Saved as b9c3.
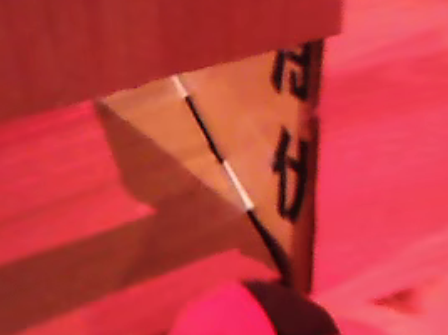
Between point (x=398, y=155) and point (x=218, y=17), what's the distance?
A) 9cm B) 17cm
B
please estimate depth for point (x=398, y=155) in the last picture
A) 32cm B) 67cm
A
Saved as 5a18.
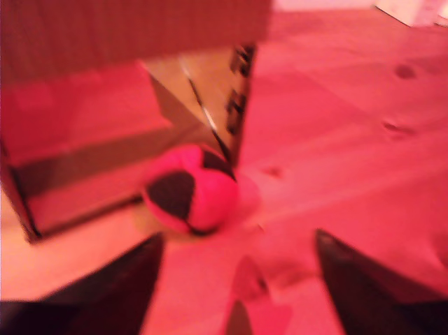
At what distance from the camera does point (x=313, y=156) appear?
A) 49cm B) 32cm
B
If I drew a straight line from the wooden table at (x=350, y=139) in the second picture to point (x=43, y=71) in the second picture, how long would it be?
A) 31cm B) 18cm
A
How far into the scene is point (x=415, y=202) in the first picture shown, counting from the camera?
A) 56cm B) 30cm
B
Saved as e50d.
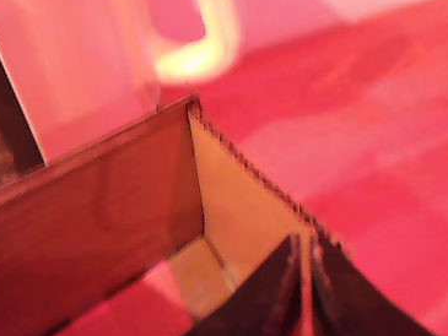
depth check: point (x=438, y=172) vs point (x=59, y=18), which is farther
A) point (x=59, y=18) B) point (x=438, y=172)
B
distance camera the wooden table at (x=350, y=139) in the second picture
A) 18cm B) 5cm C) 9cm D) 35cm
D
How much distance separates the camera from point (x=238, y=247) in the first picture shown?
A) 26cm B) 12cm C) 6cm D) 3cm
A
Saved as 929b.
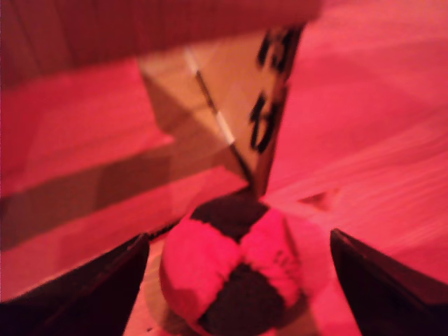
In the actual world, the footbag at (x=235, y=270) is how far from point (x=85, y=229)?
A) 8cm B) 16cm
A
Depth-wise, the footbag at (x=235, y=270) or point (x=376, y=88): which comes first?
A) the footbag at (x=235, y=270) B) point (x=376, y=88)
A
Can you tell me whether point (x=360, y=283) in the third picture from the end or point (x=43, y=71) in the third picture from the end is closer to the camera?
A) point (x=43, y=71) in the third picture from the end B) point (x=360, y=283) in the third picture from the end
B
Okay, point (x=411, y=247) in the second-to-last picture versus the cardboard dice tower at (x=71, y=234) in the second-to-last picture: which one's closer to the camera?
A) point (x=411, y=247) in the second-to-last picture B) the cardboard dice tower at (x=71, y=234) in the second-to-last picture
B
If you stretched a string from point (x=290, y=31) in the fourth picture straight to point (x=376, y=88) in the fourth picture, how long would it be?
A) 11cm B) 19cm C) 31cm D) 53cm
B
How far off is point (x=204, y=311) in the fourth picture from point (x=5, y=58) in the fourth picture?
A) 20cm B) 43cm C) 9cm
C
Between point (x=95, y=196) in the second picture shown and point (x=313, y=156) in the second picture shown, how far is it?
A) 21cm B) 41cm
A
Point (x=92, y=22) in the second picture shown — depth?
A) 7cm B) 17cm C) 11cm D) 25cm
C
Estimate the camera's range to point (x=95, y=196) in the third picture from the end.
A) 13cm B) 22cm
B
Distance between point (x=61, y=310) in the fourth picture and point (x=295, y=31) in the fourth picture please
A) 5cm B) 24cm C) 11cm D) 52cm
C
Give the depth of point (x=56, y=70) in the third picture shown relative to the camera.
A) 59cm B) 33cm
B
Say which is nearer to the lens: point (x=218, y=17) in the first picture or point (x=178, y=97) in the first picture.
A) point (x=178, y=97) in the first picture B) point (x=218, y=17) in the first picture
B
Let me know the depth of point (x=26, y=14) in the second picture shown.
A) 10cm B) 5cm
A
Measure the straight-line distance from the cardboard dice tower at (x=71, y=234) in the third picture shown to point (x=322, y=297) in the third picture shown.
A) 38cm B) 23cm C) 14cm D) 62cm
B
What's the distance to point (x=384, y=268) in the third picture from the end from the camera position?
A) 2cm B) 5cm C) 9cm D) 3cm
C
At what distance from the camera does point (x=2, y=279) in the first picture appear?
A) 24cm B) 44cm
A
